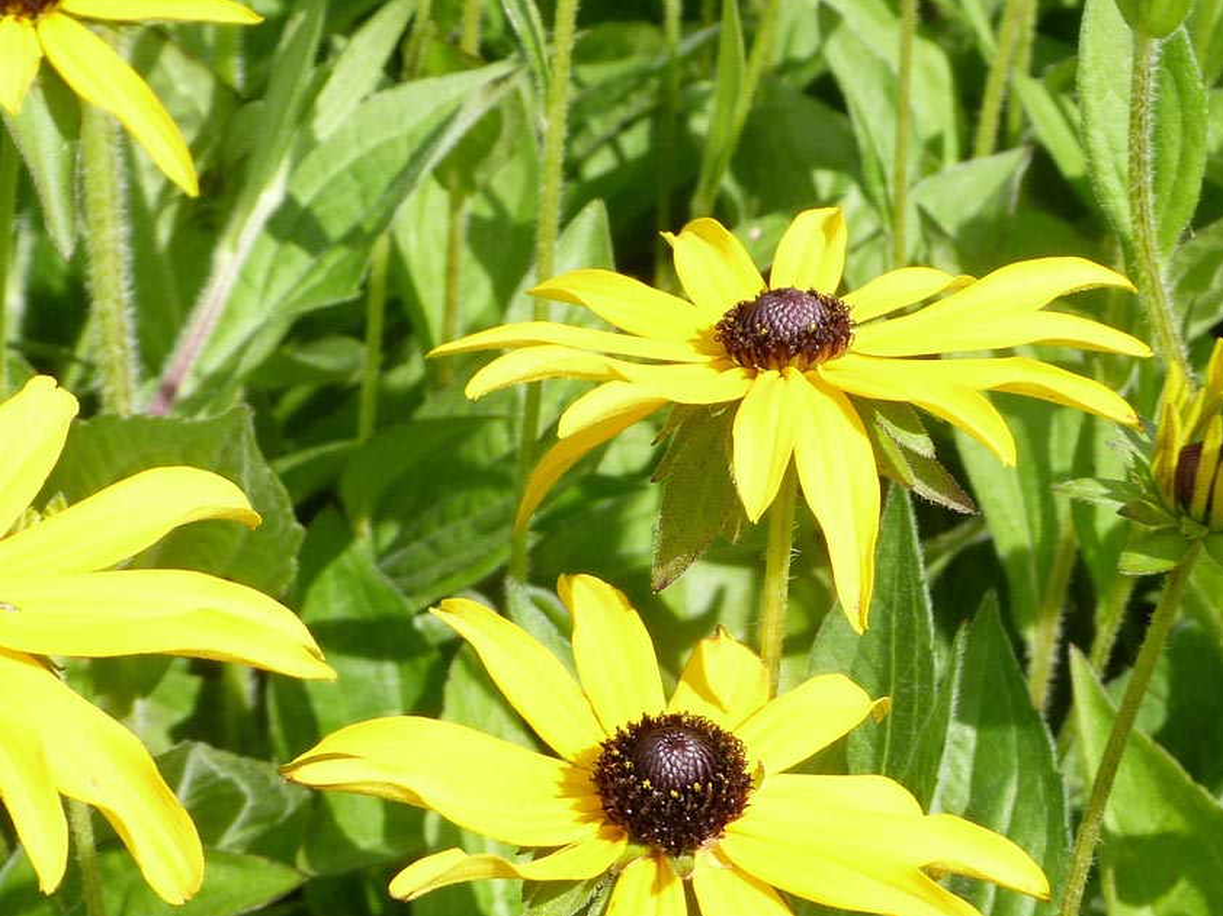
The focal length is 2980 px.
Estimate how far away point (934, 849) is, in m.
0.27
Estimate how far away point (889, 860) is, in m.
0.27
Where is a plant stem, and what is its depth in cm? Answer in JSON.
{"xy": [1145, 206], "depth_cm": 34.5}
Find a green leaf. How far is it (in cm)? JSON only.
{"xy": [1030, 818], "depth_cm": 35.7}
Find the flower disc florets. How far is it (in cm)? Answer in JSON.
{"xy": [673, 780], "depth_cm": 26.9}
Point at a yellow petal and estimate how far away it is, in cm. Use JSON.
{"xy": [456, 778], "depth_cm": 27.1}
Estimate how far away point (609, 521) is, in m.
0.43
